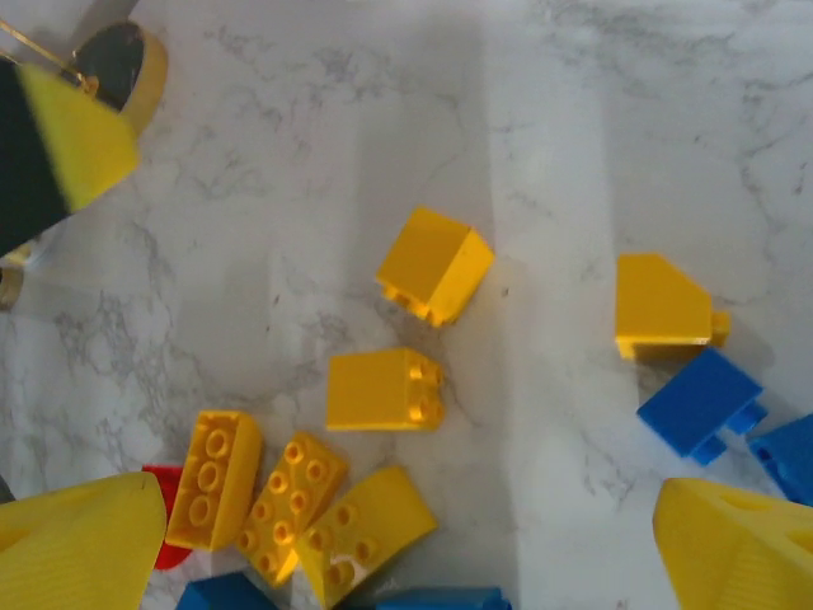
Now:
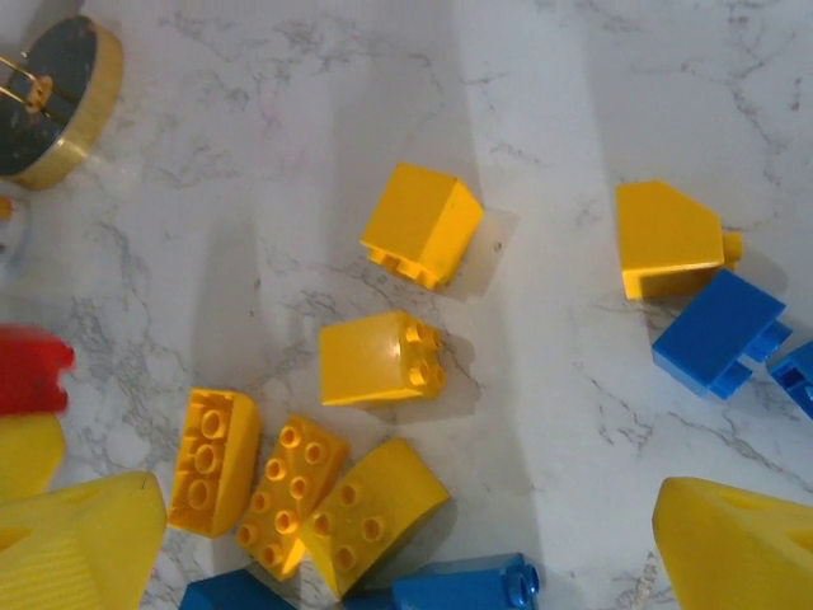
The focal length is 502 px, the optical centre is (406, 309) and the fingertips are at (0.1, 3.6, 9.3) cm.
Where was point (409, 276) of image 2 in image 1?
[418, 315]
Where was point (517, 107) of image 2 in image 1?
[535, 159]
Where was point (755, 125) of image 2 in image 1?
[758, 203]
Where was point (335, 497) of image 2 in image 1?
[331, 516]
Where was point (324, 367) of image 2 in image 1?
[330, 393]
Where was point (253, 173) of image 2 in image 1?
[280, 193]
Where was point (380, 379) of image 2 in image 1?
[382, 411]
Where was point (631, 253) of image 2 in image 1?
[626, 321]
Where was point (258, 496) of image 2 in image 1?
[259, 505]
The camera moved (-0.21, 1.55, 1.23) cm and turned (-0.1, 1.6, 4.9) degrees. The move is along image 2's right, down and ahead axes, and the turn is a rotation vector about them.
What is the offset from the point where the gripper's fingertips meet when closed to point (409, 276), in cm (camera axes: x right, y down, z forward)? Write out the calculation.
Same point in image 1: (418, 315)
Lens distortion: small
Without the rotation = (418, 315) rotated by (0.1, -1.6, -4.9) degrees = (404, 314)
Disparity in y = 314 − 276 = 38 px
Pixels from centre = 314 − 309 = 5 px
Depth = (focal length × move down − pixels from centre × move ahead) / disparity = (502 × 1.55 − 5 × 1.23) / 38 = (778.1 − 6.15) / 38 = 771.95 / 38 = 20.3 cm
Right of the camera = (x − centre x) × depth / focal length = (409 − 406) × 20.3 / 502 = 0.1 cm
Down from the camera = (y − centre y) × depth / focal length = (276 − 309) × 20.3 / 502 = -1.3 cm
Offset = (right, down, depth) − fingertips = (0.1, -1.3, 20.3) − (0.1, 3.6, 9.3) = (0.0, -4.9, 11.0) cm
Between the fingers? no
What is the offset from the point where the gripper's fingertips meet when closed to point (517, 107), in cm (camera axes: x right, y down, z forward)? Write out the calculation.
Same point in image 1: (535, 159)
Lens distortion: small
Without the rotation = (535, 159) rotated by (0.1, -1.6, -4.9) degrees = (507, 149)
Disparity in y = 149 − 107 = 42 px
Pixels from centre = 149 − 309 = -160 px
Depth = (focal length × move down − pixels from centre × move ahead) / disparity = (502 × 1.55 − (-160) × 1.23) / 42 = (778.1 − (-196.8)) / 42 = 974.9 / 42 = 23.2 cm
Right of the camera = (x − centre x) × depth / focal length = (517 − 406) × 23.2 / 502 = 5.1 cm
Down from the camera = (y − centre y) × depth / focal length = (107 − 309) × 23.2 / 502 = -9.3 cm
Offset = (right, down, depth) − fingertips = (5.1, -9.3, 23.2) − (0.1, 3.6, 9.3) = (5.0, -12.9, 13.9) cm
Between the fingers? no
